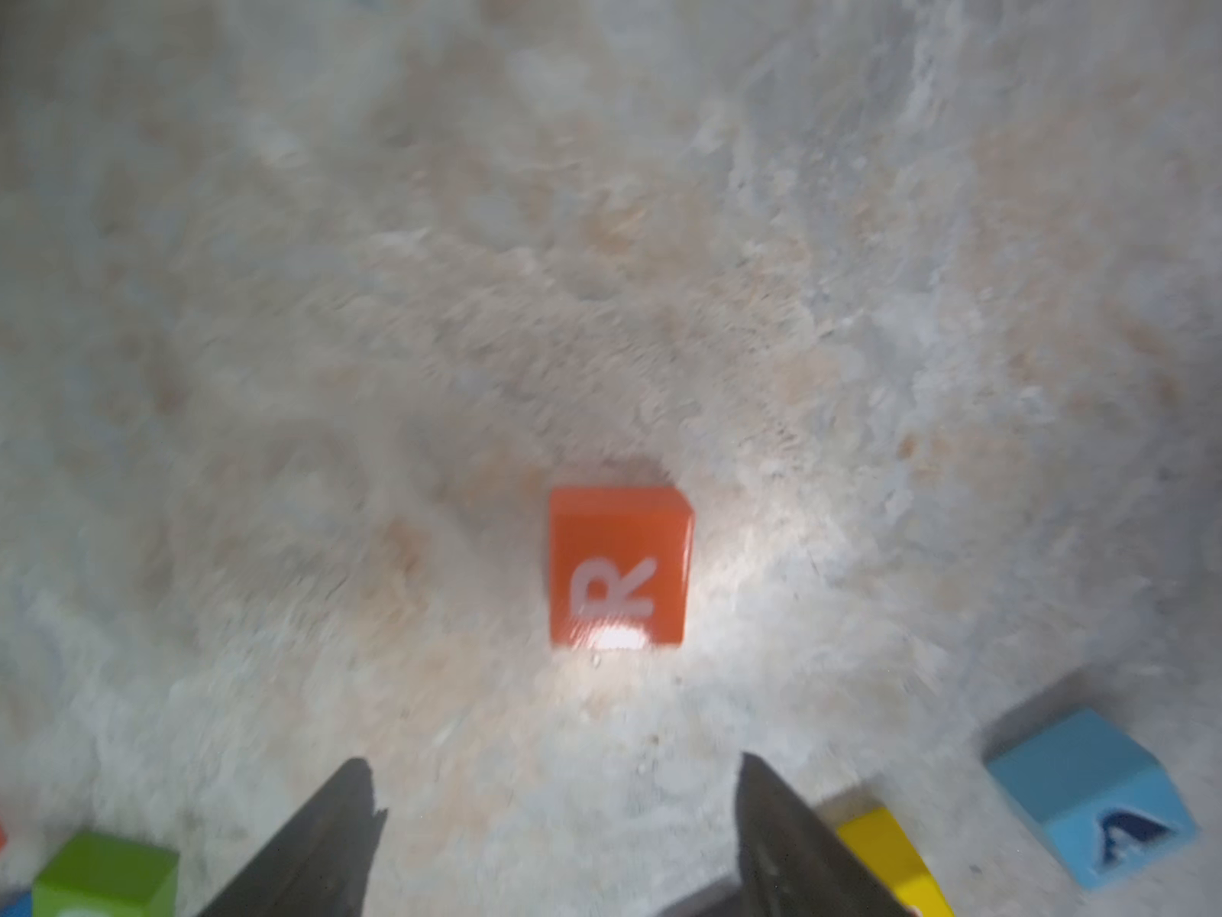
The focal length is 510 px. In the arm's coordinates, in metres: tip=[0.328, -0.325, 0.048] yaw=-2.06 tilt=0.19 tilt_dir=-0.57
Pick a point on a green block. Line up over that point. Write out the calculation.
Green block: pixel (107, 876)
Where the gripper would land: (556, 667)
Gap right in the picture ≈ -0.121 m
Gap up in the picture ≈ -0.056 m
Picture right, in the arm's axes = (cos(yaw), sin(yaw)) = (cos(-2.06), sin(-2.06)) = (-0.470, -0.883)
Picture up, in the arm's axes = (-sin(yaw), cos(yaw)) = (0.883, -0.470)
Move = gap right × picture right + gap up × picture up = -0.121 × (-0.470, -0.883) + (-0.056) × (0.883, -0.470) = (0.007, 0.133) m
Target = tip + move = (0.328, -0.325) + (0.007, 0.133) = (0.335, -0.192) m
Length of the move = √(0.007² + 0.133²) = 0.133 m
Lined up to begin with (within 0.02 m)? 0.133 ≥ 0.02, so no
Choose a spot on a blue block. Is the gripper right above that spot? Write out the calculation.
Blue block: pixel (1090, 791)
Where the gripper would land: (556, 667)
Gap right in the picture ≈ 0.130 m
Gap up in the picture ≈ -0.028 m
Picture right, in the arm's axes = (cos(yaw), sin(yaw)) = (cos(-2.06), sin(-2.06)) = (-0.470, -0.883)
Picture up, in the arm's axes = (-sin(yaw), cos(yaw)) = (0.883, -0.470)
Move = gap right × picture right + gap up × picture up = 0.130 × (-0.470, -0.883) + (-0.028) × (0.883, -0.470) = (-0.086, -0.102) m
Target = tip + move = (0.328, -0.325) + (-0.086, -0.102) = (0.242, -0.427) m
Length of the move = √((-0.086)² + (-0.102)²) = 0.133 m
Lined up (within 0.02 m)? 0.133 ≥ 0.02, so no
